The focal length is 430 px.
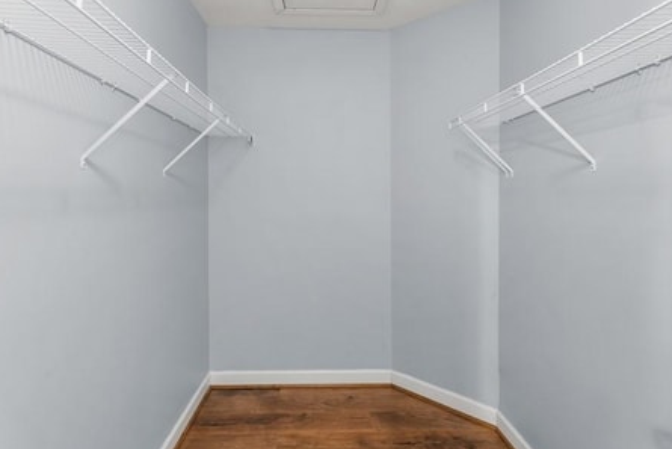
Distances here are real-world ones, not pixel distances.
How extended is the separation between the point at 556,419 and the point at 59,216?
1.99 metres

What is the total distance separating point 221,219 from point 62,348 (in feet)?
5.30

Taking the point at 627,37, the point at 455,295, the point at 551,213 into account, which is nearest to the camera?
the point at 627,37

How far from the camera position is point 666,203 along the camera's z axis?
1.25 metres

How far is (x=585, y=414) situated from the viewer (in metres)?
1.66

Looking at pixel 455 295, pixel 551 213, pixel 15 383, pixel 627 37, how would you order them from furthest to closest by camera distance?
pixel 455 295, pixel 551 213, pixel 627 37, pixel 15 383

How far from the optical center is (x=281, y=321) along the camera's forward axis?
9.54 ft

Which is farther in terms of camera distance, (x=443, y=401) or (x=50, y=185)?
(x=443, y=401)

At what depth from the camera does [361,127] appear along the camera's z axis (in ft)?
9.32

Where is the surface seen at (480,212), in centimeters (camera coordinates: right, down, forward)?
(80, -7, 240)

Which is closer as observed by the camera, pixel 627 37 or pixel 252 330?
pixel 627 37

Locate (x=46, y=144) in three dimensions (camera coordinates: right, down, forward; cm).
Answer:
(-79, -22, 116)

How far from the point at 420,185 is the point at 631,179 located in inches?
54.4

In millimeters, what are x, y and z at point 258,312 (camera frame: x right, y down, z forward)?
(-510, 570, 2893)

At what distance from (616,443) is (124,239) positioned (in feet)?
6.13

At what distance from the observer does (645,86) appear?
1296 mm

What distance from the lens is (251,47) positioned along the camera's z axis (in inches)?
109

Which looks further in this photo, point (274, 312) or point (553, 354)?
point (274, 312)

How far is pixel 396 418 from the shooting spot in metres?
2.52

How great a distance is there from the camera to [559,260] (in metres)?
1.82

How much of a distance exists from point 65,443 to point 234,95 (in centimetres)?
210

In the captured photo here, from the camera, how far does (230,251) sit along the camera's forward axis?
2858 millimetres

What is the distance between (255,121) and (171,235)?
1018 millimetres
